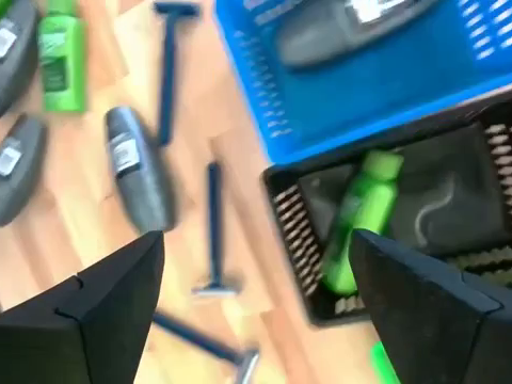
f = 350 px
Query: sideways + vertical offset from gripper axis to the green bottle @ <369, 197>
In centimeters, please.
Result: Shift 7.8 cm right and 2.7 cm down.
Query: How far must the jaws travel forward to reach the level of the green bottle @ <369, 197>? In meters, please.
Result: 0.113 m.
